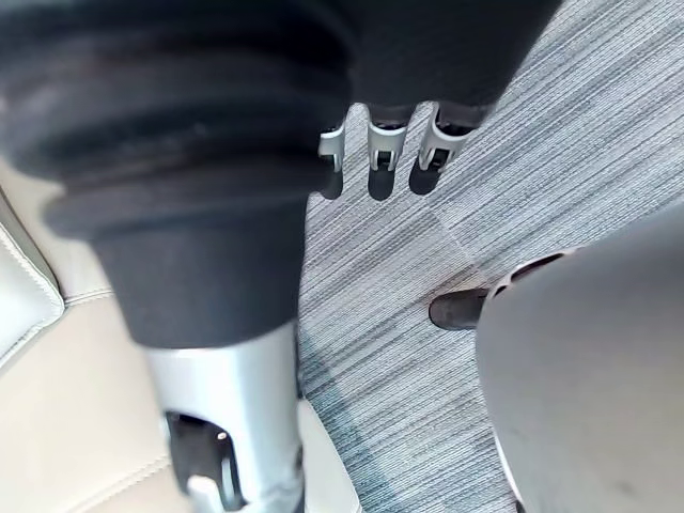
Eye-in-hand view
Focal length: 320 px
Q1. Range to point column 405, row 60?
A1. 6.3 cm

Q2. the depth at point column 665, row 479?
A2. 9.2 cm

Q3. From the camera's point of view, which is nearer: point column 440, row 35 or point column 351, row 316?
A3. point column 440, row 35

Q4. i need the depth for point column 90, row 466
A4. 28.2 cm

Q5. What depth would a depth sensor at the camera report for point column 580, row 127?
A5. 54.4 cm

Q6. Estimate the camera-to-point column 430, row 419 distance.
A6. 54.7 cm

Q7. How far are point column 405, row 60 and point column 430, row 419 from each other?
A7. 58.8 cm

